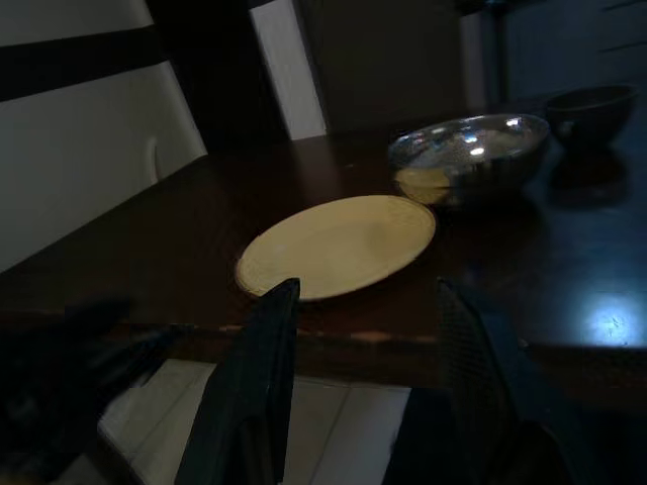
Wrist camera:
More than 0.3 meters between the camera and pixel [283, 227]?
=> yes
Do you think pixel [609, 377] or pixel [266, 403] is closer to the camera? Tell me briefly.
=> I'd say pixel [266, 403].
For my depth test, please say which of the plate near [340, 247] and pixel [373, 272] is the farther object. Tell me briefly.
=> The plate near [340, 247].
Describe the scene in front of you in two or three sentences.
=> A dark tabletop in a dimly lit room holds a pale oval-looking plate, a shiny bowl and a smaller dark bowl. Two dark gripper fingers reach in from the bottom of the view. Behind the table are pale and dark surfaces, and a light tiled floor shows below its edge.
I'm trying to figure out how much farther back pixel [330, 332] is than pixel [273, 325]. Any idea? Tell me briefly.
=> About 0.227 meters further away.
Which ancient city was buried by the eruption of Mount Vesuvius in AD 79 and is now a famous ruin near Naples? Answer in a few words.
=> Pompeii, in Italy
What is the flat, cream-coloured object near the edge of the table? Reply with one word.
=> Plate
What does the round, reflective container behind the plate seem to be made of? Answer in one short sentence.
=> It seems to be made of shiny metal.
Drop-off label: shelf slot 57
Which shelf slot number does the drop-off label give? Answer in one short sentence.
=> The label gives shelf slot 57.
